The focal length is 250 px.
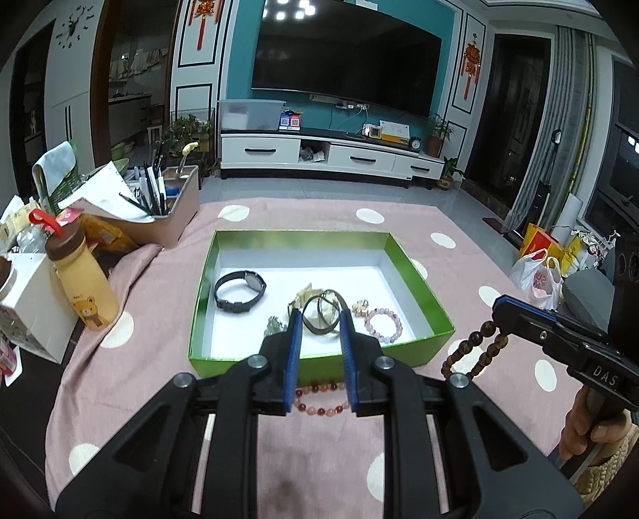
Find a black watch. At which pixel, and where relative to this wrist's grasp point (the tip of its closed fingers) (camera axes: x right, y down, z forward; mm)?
[240, 290], offset (-115, 19, 211)

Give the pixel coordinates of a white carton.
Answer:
(36, 308)

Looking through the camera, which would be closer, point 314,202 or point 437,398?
point 437,398

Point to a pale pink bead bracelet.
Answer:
(384, 325)

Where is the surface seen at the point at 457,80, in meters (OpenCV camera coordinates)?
(1.455, -1.821, 1.797)

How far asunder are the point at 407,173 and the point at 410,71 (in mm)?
1019

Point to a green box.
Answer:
(399, 353)

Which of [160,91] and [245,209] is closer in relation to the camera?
[245,209]

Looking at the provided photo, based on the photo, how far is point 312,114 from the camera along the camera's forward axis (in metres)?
1.886

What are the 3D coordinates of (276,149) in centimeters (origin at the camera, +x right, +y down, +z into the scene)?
(-31.7, -78.1, 170.9)

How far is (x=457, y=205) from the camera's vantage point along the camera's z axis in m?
2.118

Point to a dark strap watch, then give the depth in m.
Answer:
(322, 317), 0.281 m

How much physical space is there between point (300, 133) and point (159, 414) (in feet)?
6.300

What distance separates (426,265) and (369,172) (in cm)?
171.4

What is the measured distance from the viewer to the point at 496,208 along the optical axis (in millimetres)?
2177

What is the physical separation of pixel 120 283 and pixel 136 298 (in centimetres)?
4.0

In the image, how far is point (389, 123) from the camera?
203.0 cm

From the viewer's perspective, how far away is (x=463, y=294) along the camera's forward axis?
0.403m

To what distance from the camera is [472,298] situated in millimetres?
398

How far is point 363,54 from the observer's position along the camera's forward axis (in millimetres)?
1557

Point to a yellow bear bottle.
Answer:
[86, 286]

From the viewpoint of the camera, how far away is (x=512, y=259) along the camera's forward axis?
145.8cm

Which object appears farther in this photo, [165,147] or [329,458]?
[165,147]
